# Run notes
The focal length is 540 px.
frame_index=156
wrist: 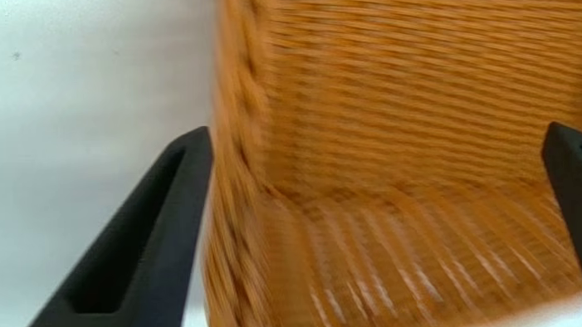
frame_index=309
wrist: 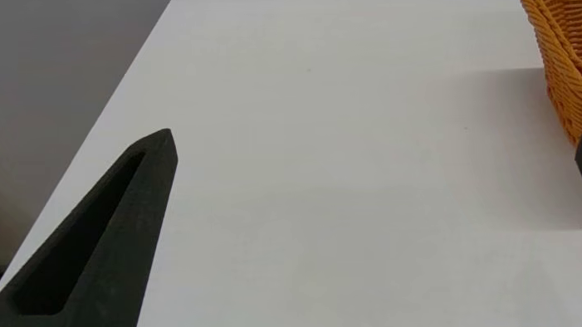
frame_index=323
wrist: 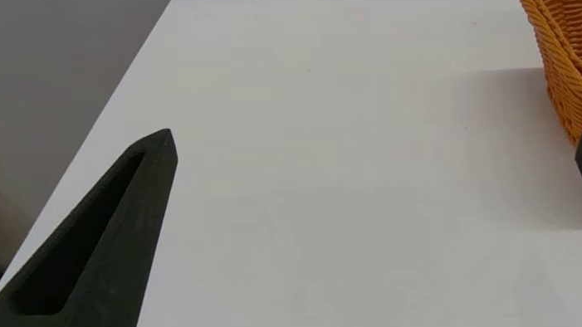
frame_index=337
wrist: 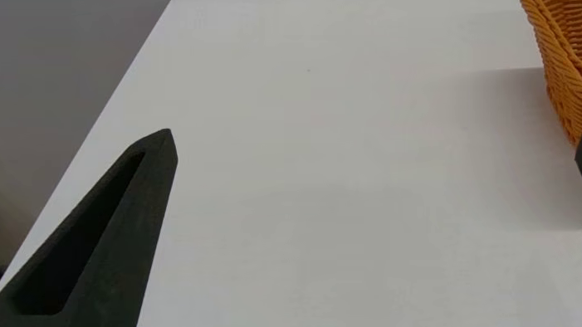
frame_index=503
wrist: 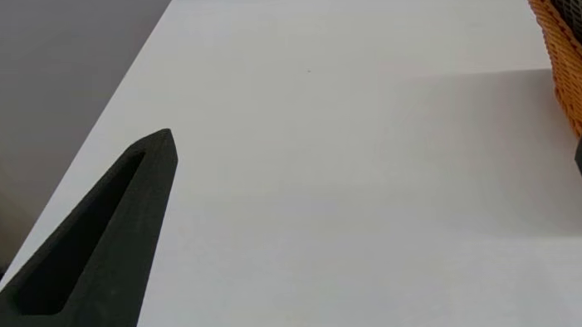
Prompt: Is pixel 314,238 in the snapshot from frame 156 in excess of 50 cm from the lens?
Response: no

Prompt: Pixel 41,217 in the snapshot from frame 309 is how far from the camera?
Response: 42.0 cm

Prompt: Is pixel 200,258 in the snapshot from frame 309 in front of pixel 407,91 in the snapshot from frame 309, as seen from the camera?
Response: yes

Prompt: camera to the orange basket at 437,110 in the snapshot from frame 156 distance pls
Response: 27.7 cm

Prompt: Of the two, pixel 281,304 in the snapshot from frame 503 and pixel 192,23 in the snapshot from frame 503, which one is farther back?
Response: pixel 192,23 in the snapshot from frame 503

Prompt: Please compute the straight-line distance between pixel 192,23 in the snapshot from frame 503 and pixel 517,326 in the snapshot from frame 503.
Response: 50.5 cm

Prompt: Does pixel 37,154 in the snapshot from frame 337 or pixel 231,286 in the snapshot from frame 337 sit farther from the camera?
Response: pixel 37,154 in the snapshot from frame 337

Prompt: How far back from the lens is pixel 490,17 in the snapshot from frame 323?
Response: 58.1 cm

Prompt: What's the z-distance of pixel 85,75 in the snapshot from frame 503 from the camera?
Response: 88.0 cm

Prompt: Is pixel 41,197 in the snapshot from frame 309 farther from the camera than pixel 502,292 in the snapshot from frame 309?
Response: yes

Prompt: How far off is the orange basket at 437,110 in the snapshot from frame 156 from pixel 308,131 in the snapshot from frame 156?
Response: 7.4 cm

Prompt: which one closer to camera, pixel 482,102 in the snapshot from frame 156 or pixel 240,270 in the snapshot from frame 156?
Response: pixel 240,270 in the snapshot from frame 156

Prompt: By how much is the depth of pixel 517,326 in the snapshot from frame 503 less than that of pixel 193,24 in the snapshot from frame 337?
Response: 35.4 cm

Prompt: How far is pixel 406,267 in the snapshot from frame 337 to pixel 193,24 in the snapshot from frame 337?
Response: 43.1 cm

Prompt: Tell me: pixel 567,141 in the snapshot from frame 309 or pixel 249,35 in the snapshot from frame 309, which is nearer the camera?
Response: pixel 567,141 in the snapshot from frame 309

